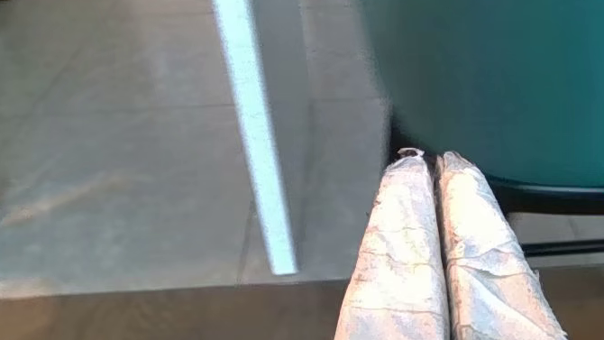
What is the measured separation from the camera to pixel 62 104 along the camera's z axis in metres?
1.59

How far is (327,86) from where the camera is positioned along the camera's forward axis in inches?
60.83

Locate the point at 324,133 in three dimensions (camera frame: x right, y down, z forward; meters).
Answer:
(0.057, -0.084, 1.368)

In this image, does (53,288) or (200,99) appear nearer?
(53,288)

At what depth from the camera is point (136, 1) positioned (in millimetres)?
2140

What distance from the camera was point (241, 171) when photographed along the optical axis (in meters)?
1.27

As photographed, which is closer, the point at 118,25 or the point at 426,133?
the point at 426,133

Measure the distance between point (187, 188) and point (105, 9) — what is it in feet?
3.64

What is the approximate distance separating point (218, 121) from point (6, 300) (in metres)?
0.60

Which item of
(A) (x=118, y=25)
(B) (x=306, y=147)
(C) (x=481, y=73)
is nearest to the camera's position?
(C) (x=481, y=73)

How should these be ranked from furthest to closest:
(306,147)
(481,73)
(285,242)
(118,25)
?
1. (118,25)
2. (306,147)
3. (285,242)
4. (481,73)

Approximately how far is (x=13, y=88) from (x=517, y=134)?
1.66 meters

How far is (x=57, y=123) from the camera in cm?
150.8

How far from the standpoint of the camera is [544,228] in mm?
1033

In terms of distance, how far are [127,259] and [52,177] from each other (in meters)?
0.34

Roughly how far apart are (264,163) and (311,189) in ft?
1.15

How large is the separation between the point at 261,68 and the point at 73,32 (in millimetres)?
1361

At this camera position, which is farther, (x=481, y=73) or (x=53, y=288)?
(x=53, y=288)

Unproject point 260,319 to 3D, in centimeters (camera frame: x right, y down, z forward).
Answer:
(-6.6, 24.4, 95.3)

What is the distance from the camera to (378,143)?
130.5cm

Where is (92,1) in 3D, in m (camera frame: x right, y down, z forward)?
(-0.714, -0.580, 2.173)

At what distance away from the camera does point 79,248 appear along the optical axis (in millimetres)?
1135

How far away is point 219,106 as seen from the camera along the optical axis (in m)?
1.50
